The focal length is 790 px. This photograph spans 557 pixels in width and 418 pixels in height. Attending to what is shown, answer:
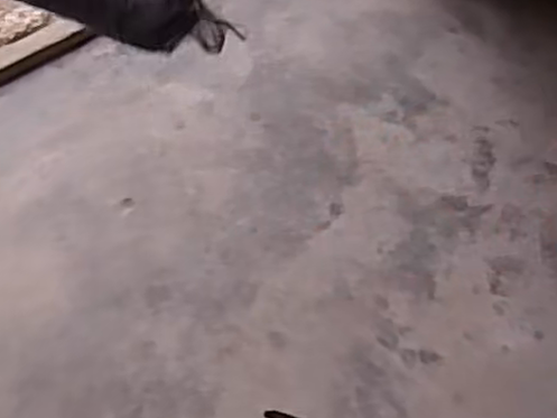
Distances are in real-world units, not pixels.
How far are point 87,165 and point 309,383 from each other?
496 mm

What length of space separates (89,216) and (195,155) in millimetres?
205

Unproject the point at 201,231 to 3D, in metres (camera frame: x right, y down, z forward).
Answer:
(-0.131, 0.037, 1.320)

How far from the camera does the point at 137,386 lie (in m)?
1.23

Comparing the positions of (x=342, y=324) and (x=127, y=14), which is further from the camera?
(x=342, y=324)

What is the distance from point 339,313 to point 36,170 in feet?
1.76

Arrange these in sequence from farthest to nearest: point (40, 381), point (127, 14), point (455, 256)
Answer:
point (455, 256)
point (40, 381)
point (127, 14)

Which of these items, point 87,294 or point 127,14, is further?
point 87,294

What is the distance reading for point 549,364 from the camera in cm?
127.8

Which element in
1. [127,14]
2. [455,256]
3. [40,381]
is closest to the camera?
[127,14]

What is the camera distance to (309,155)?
1.31 meters

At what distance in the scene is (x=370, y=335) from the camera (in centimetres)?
126.6

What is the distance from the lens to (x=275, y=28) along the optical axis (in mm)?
1270

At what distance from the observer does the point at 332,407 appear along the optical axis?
117.0 cm

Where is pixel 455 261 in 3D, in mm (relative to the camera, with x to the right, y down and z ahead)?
(264, 79, 1285)

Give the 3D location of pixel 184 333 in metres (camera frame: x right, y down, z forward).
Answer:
(-0.146, 0.189, 1.206)

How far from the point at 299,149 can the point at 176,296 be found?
1.028 feet

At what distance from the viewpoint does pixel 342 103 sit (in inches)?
53.38

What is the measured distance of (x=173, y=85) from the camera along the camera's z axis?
4.043ft

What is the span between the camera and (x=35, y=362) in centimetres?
115.8

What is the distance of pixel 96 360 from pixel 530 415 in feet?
2.11

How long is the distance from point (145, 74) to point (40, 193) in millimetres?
269
